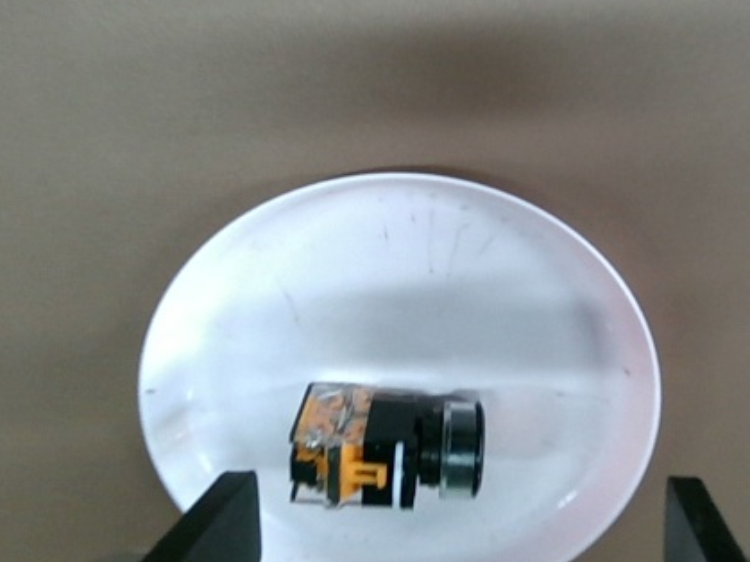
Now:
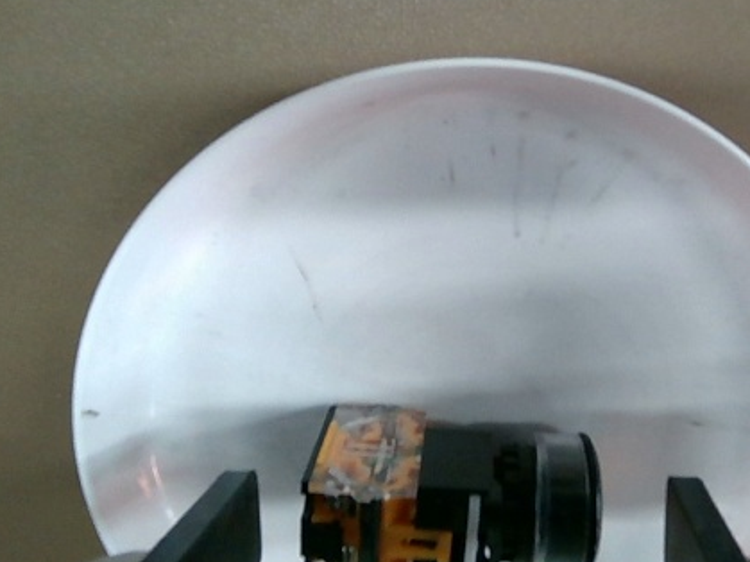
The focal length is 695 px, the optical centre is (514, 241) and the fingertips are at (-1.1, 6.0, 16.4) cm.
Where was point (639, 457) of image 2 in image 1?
[520, 414]
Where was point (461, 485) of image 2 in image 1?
[392, 437]
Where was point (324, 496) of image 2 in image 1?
[304, 445]
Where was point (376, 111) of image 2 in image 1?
[334, 195]
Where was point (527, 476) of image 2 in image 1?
[436, 431]
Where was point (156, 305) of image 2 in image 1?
[191, 321]
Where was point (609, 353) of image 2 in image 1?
[496, 349]
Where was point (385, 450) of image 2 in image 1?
[344, 413]
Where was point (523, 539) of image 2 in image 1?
[433, 470]
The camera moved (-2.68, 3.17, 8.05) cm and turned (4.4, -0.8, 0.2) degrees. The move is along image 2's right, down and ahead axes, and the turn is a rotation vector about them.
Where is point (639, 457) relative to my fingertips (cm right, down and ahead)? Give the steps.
Match in image 1: (520, 414)
Lens distortion: small
With the camera's turn undone = (520, 414) rotated by (-4.4, 0.8, -0.2) degrees = (531, 472)
Shift in x = 531 − 639 = -108 px
Pixels from centre = 531 − 514 = 17 px
Depth = (focal length × move right − pixels from centre × move ahead) ÷ shift = (695 × (-2.68) − 17 × 8.05) ÷ (-108) = (-1862.6 − 136.85) ÷ (-108) = -1999.45 ÷ (-108) = 18.5 cm
Right of the camera = (x − centre x) × depth ÷ focal length = (639 − 514) × 18.5 ÷ 695 = 3.3 cm
Down from the camera = (y − centre y) × depth ÷ focal length = (457 − 241) × 18.5 ÷ 695 = 5.7 cm
Offset = (right, down, depth) − fingertips = (3.3, 5.7, 18.5) − (-1.1, 6.0, 16.4) = (4.4, -0.3, 2.1) cm
Between the fingers? no
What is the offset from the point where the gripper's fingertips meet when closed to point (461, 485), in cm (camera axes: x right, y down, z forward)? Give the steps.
Match in image 1: (392, 437)
Lens distortion: small
With the camera's turn undone = (392, 437) rotated by (-4.4, 0.8, -0.2) degrees = (400, 496)
Shift in x = 400 − 461 = -61 px
Pixels from centre = 400 − 514 = -114 px
Depth = (focal length × move right − pixels from centre × move ahead) ÷ shift = (695 × (-2.68) − (-114) × 8.05) ÷ (-61) = (-1862.6 − (-917.7)) ÷ (-61) = -944.9 ÷ (-61) = 15.5 cm
Right of the camera = (x − centre x) × depth ÷ focal length = (461 − 514) × 15.5 ÷ 695 = -1.2 cm
Down from the camera = (y − centre y) × depth ÷ focal length = (485 − 241) × 15.5 ÷ 695 = 5.4 cm
Offset = (right, down, depth) − fingertips = (-1.2, 5.4, 15.5) − (-1.1, 6.0, 16.4) = (-0.1, -0.6, -0.9) cm
Between the fingers? yes
